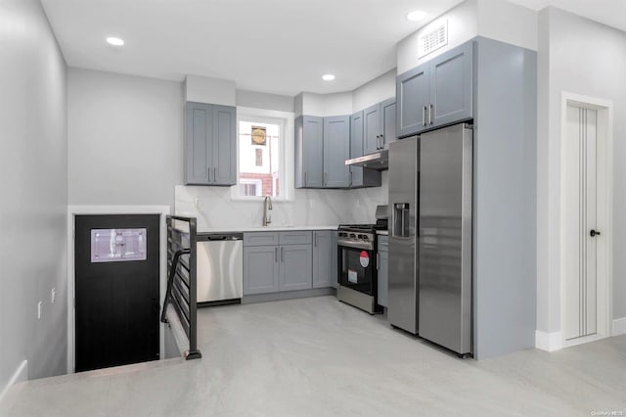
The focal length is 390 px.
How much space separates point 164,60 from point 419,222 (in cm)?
326

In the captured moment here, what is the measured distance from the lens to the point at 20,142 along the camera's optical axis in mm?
2500

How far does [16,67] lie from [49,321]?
7.10 feet

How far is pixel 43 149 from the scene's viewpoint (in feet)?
10.5

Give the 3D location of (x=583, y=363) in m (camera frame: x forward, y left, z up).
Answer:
(2.91, -2.04, -1.17)

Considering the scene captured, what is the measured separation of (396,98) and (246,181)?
2552mm

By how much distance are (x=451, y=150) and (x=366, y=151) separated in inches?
78.7

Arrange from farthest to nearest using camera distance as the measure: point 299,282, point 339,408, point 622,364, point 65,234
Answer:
point 299,282 > point 65,234 > point 622,364 > point 339,408

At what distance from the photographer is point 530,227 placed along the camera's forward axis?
10.7 feet

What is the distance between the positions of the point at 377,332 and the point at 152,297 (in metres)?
2.88

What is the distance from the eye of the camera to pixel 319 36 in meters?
3.72

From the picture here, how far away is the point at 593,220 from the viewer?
3525mm

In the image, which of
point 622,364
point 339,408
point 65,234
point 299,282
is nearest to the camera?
point 339,408

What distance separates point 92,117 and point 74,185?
831 mm

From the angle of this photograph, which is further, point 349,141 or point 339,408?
point 349,141

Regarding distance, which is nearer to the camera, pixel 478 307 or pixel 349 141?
pixel 478 307

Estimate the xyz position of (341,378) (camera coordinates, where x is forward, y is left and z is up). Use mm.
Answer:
(2676, -200, -1175)

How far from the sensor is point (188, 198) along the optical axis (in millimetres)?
5027

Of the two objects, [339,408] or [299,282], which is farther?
[299,282]

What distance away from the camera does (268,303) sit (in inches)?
191

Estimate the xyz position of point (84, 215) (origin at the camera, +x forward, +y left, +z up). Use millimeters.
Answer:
(4617, 2728, -88)

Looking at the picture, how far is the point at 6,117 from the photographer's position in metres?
2.24

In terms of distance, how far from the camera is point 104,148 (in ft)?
15.3
